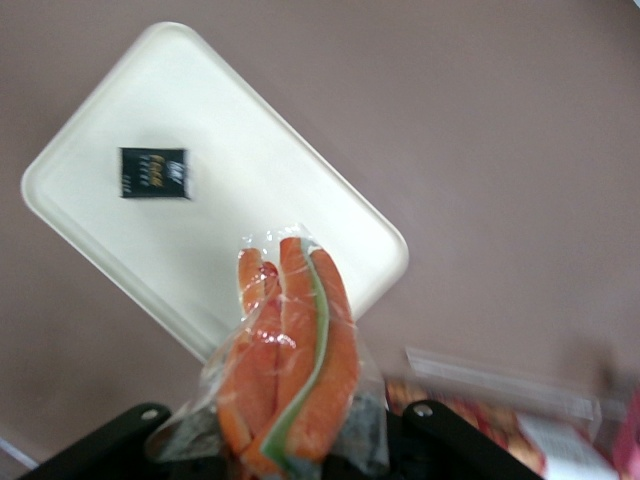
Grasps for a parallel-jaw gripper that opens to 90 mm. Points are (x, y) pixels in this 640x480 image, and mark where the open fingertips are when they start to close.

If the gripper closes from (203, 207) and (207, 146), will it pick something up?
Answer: No

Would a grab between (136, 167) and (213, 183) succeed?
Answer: No

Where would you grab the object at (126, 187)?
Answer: [[161, 141], [162, 207]]

